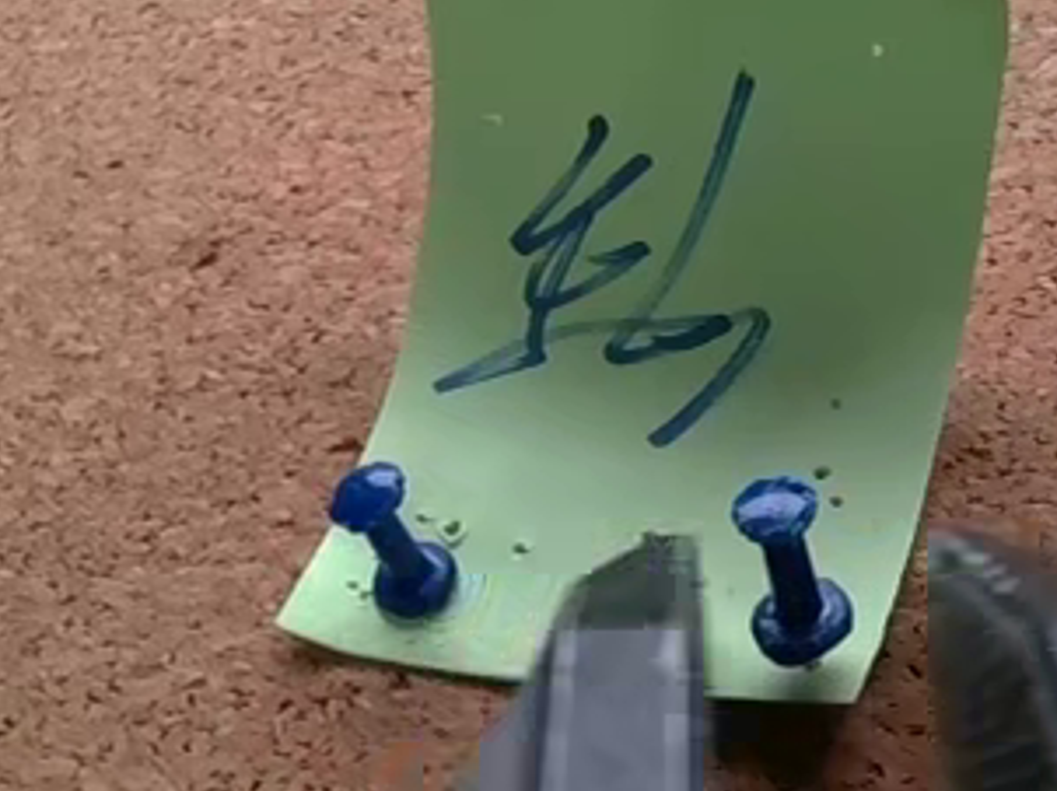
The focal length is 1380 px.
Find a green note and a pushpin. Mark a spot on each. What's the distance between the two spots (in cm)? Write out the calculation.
Green note: at (722, 64), depth ~ 12.1 cm
Pushpin: at (799, 624), depth ~ 10.3 cm
Offset across the image ~ 4.8 cm
Depth offset = 12.1 - 10.3 = 1.8 cm
Straight-line distance = sqrt(offset across the image**2 + depth offset**2) = sqrt(4.8**2 + 1.8**2) = 5.1 cm
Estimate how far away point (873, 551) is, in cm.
11.1
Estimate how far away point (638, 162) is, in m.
0.126
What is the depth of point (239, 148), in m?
0.160
